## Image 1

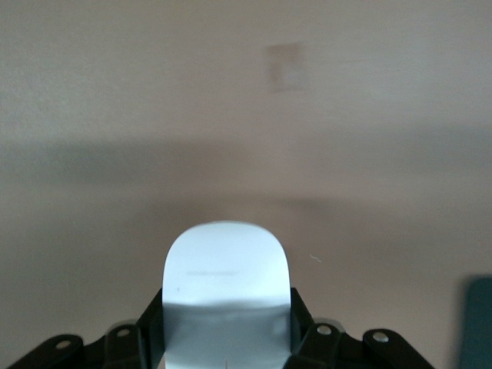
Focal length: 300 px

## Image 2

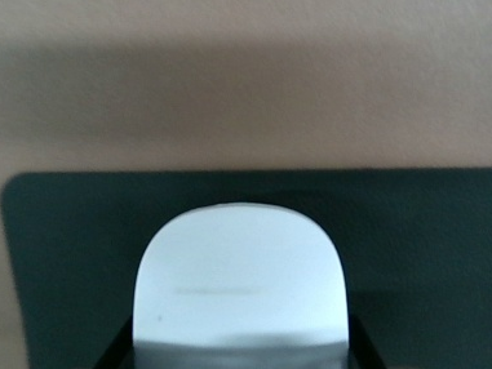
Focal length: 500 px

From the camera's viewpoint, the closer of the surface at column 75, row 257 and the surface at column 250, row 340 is the surface at column 250, row 340.
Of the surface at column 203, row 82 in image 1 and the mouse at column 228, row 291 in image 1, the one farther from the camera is the surface at column 203, row 82 in image 1.
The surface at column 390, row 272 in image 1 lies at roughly 22 centimetres from the camera.
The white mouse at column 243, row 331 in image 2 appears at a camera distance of 13 centimetres.
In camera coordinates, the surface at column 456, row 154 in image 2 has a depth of 15 centimetres.
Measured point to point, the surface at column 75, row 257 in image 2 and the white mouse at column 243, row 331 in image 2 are 7 centimetres apart.
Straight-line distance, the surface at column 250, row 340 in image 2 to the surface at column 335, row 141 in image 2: 6 centimetres.
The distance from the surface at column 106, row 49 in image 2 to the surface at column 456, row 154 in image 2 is 11 centimetres.
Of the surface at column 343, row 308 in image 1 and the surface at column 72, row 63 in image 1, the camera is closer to the surface at column 72, row 63 in image 1.
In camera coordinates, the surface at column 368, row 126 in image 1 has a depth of 20 centimetres.
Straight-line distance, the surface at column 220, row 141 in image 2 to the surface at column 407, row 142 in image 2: 6 centimetres.
